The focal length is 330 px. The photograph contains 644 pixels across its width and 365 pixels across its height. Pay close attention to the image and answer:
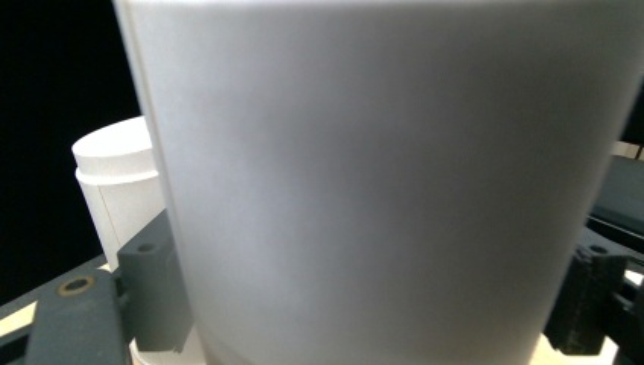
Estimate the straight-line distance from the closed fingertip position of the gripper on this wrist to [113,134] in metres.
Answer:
0.116

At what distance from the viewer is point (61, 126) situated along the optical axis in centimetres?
83.6

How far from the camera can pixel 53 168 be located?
0.826 m

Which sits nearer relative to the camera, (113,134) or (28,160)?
(113,134)

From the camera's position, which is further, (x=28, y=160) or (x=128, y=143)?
(x=28, y=160)

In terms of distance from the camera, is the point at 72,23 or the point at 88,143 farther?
the point at 72,23

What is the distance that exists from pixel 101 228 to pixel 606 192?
110.8 cm

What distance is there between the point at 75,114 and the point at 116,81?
0.145 meters

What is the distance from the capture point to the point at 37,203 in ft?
2.654

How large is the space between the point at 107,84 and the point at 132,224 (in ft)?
3.206

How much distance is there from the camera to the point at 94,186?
0.423 feet

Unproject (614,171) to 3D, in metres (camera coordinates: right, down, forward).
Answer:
(0.843, -0.032, 0.943)

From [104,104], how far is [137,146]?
960mm

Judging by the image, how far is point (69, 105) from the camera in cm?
84.5

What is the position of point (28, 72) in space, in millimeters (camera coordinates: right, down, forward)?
(-705, -264, 789)

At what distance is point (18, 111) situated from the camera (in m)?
0.784

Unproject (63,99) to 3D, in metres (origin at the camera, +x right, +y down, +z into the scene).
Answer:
(-0.659, -0.210, 0.835)

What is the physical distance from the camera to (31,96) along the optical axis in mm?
795

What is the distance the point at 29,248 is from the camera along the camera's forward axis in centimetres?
79.9

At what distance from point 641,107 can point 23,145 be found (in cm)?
139.4

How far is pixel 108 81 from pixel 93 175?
96.8 cm

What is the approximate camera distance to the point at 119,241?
13.6 centimetres

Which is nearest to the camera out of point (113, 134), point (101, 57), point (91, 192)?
point (91, 192)

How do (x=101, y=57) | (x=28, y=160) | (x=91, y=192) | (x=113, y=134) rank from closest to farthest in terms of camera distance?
(x=91, y=192) → (x=113, y=134) → (x=28, y=160) → (x=101, y=57)

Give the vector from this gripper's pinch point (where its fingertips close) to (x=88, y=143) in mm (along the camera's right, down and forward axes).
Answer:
(-109, -23, 30)
